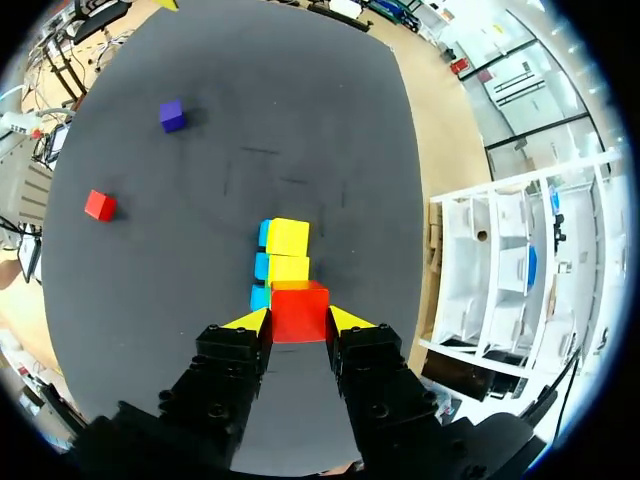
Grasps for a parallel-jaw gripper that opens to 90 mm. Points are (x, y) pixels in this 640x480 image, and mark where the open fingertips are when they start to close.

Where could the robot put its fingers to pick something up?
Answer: [[156, 126], [191, 113]]

